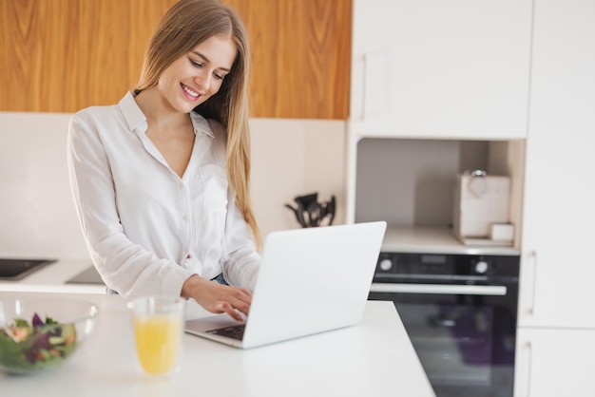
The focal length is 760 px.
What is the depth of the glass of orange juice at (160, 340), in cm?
108.0
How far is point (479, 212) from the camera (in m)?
2.85
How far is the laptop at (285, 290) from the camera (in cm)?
129.5
